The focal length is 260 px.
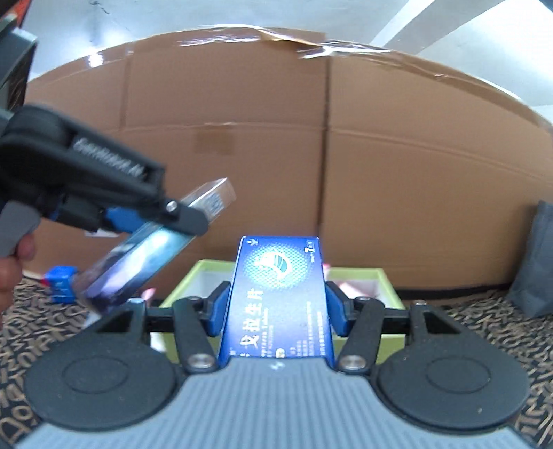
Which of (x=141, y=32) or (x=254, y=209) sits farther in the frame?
(x=141, y=32)

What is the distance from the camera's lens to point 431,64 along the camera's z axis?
343mm

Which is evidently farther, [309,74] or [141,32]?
[141,32]

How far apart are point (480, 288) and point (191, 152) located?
0.664 metres

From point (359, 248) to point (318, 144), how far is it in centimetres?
18.5

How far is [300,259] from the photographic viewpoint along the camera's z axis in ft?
0.466

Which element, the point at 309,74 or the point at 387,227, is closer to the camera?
the point at 309,74

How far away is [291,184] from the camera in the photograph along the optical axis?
15.89 inches

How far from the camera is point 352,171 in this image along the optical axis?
0.392 metres

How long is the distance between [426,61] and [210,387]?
0.526 metres

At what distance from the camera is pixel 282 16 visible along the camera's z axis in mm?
1431

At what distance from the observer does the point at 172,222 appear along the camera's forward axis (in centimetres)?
13.8

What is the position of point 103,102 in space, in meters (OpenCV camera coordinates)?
(-0.310, -0.217, 0.350)

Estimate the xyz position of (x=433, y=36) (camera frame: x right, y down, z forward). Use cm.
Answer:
(94.1, -112.7, 103.0)

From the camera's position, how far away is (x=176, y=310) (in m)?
0.082

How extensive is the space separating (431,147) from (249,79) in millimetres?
325

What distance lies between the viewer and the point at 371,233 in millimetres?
418
